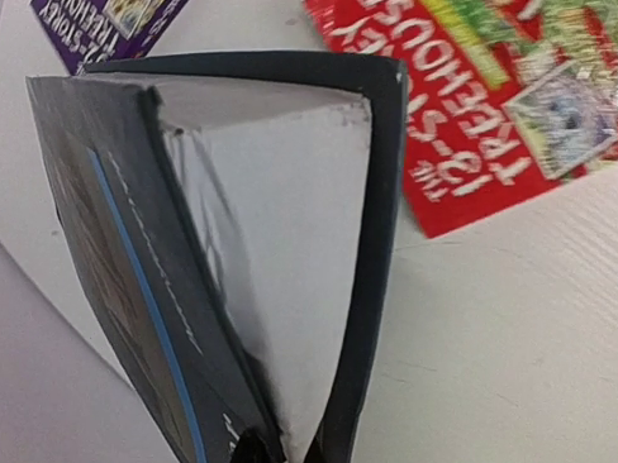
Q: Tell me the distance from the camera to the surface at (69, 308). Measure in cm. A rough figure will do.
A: 39
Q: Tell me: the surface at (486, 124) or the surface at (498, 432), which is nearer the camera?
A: surface at (486, 124)
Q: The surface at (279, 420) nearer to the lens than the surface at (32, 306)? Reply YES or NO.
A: YES
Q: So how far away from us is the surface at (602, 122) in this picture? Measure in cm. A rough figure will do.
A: 15
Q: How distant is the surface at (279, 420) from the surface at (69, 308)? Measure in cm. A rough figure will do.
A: 41
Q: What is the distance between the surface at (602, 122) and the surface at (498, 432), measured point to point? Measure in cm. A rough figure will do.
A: 18
